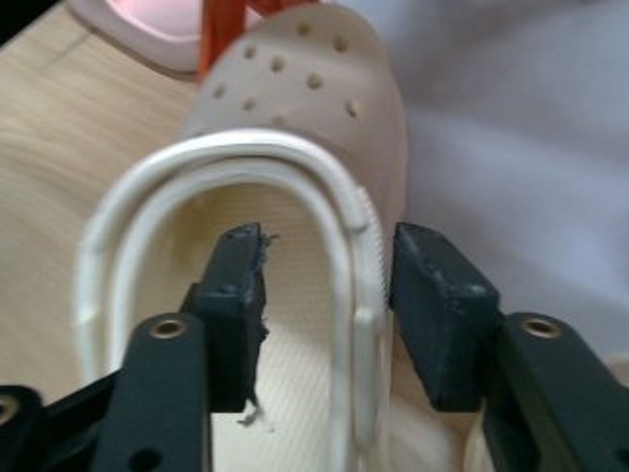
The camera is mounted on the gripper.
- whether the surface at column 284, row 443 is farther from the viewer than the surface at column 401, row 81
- no
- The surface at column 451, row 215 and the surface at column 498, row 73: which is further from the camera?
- the surface at column 498, row 73
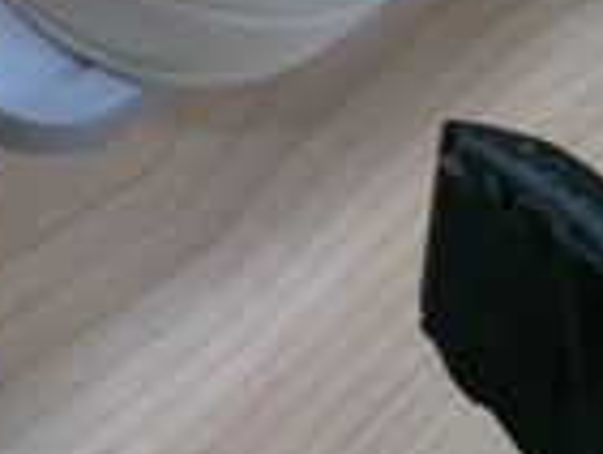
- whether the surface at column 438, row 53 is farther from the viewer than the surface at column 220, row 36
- yes
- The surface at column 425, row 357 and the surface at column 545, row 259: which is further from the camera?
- the surface at column 425, row 357
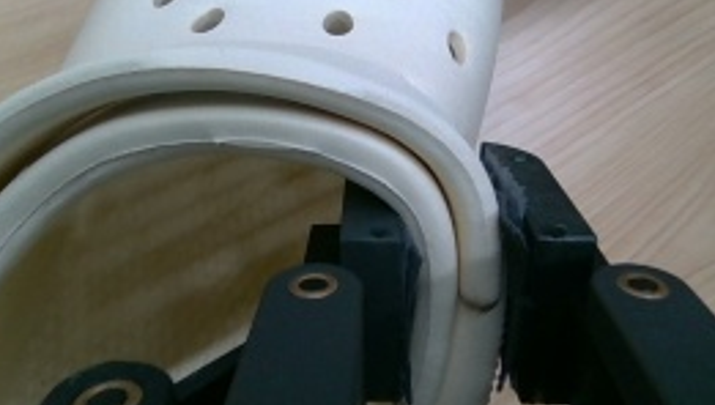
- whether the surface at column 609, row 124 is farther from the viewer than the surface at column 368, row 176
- yes
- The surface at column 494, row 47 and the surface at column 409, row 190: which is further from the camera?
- the surface at column 494, row 47
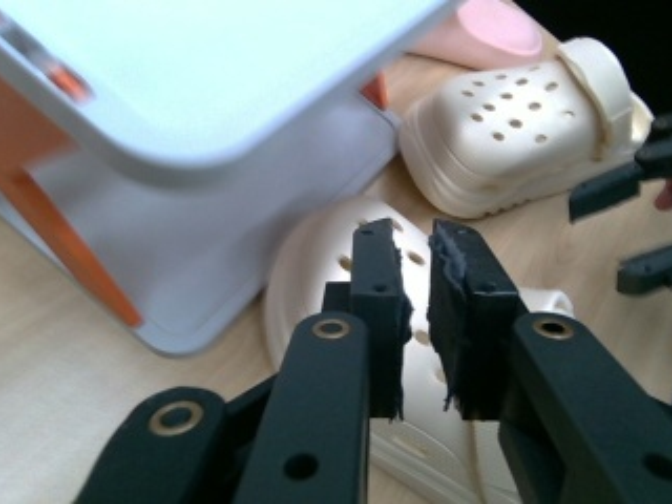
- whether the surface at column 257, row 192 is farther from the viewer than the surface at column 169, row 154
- yes
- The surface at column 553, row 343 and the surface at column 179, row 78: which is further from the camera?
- the surface at column 179, row 78
